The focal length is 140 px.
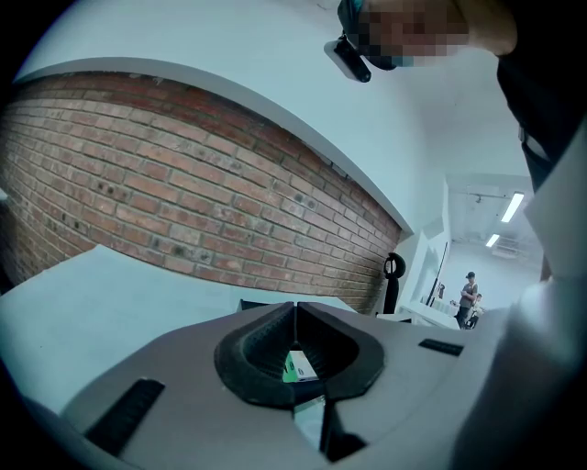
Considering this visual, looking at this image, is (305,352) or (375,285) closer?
(305,352)

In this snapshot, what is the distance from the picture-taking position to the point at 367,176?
0.583 m

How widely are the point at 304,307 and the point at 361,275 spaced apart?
97.3 centimetres

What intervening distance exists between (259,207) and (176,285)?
394 mm

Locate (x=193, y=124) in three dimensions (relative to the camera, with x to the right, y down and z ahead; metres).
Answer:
(-0.351, -0.388, 0.345)

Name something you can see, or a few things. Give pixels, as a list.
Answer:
- person [469,294]

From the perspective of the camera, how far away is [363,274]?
36.19 inches

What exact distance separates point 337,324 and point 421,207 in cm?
154.1

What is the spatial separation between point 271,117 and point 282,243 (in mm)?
498

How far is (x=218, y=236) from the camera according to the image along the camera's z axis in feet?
1.513

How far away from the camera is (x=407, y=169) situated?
0.795 m

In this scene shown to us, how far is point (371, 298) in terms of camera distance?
105.2 centimetres

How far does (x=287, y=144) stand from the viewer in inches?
20.35

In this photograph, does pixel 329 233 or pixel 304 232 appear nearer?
pixel 304 232

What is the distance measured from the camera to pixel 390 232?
1018 mm

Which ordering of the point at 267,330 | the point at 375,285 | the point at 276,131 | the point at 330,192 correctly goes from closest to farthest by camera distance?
the point at 267,330 → the point at 276,131 → the point at 330,192 → the point at 375,285

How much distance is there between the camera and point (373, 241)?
0.914 meters

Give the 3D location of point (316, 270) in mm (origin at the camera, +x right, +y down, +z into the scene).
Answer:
(119, 185, 699)
